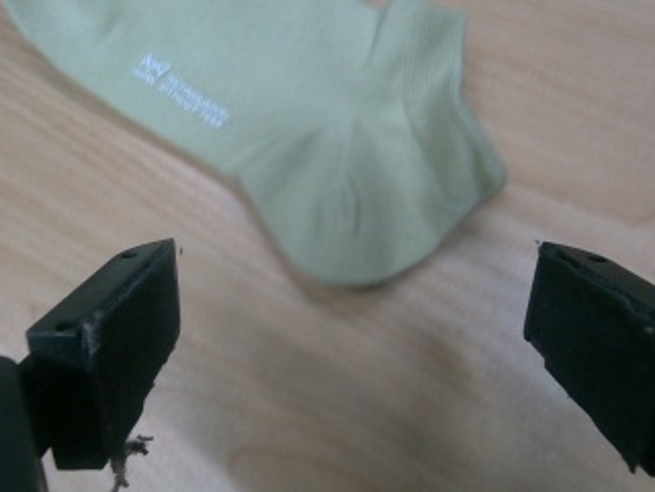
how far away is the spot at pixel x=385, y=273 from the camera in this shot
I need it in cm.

12.7 centimeters

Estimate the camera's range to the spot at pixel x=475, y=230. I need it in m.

0.139 meters

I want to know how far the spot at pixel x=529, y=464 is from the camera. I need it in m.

0.116 meters

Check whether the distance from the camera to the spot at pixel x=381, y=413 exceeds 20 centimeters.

no

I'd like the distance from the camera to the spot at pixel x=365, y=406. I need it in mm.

121 millimeters

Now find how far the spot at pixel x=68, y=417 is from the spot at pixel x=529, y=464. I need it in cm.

10.8 centimeters

